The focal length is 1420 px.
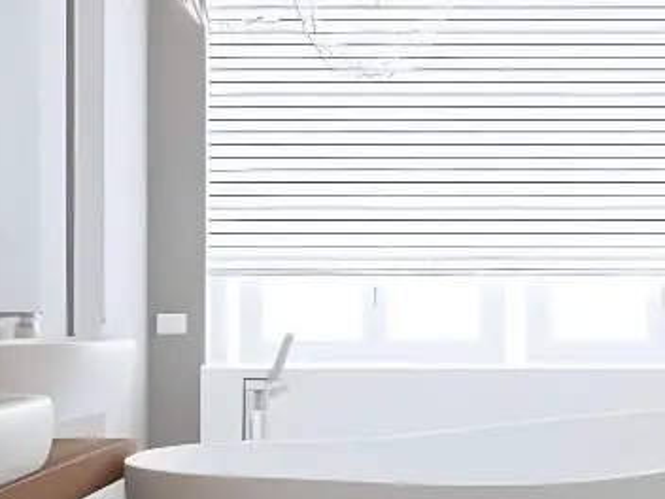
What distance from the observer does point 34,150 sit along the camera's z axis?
13.9 ft

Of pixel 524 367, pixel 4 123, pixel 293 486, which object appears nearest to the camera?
pixel 293 486

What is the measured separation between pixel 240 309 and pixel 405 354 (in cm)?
67

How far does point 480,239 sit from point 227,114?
1.10 m

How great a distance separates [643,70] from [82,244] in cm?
227

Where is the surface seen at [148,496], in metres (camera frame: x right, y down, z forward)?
(-0.40, 0.54, 3.17)

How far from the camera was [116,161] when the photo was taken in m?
5.23

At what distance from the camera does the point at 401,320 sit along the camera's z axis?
18.5 feet

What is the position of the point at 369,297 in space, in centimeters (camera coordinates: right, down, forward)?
(15, 19, 564)

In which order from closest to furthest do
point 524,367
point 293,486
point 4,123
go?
point 293,486
point 4,123
point 524,367

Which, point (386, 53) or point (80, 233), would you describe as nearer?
point (386, 53)

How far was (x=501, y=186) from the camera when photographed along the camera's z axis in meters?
5.49

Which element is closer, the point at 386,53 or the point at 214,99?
the point at 386,53

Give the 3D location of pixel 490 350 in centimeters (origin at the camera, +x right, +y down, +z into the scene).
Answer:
(62, 40, 557)

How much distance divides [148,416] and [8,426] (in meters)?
3.08

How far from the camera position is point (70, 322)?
4.25 metres

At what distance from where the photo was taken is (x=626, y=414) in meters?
4.32

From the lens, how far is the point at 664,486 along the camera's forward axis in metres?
3.19

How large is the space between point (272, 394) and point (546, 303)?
4.65ft

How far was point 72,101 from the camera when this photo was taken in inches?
174

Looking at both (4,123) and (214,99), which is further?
(214,99)

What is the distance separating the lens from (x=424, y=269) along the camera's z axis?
5.52 meters

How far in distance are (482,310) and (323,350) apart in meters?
0.64
